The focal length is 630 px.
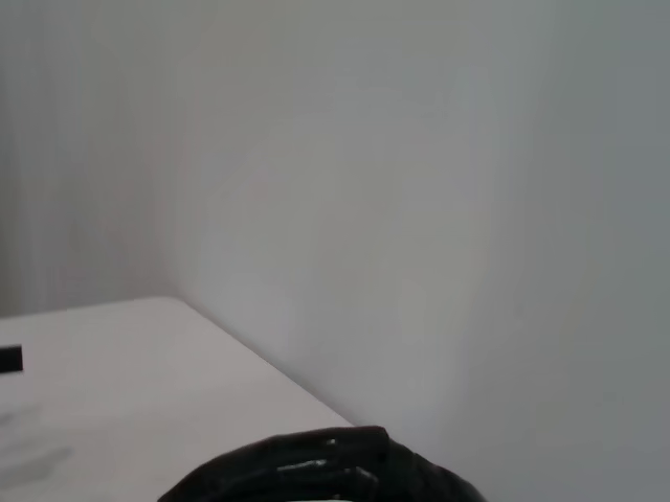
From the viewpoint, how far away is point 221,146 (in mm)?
653

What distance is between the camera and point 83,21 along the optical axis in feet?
2.845

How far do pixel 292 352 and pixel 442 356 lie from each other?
18.4 centimetres

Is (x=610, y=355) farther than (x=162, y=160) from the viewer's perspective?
No

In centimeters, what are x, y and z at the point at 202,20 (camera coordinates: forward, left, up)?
(65.0, 14.2, 23.7)

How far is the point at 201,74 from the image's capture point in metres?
0.665

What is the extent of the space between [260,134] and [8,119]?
0.778 metres

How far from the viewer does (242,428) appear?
516 mm

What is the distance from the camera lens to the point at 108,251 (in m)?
0.909

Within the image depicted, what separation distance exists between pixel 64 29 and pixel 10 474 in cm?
69.5

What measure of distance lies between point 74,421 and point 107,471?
0.071 meters

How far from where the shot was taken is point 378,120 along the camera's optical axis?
488 mm

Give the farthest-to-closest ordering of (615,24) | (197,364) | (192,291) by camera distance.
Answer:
(192,291)
(197,364)
(615,24)

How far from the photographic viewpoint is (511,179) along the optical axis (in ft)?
1.355

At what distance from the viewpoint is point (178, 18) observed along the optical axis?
0.685 metres

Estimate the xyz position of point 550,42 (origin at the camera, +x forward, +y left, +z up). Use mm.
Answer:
(382, -124, 126)

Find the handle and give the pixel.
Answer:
[324,471]

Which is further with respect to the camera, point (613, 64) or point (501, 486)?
point (501, 486)
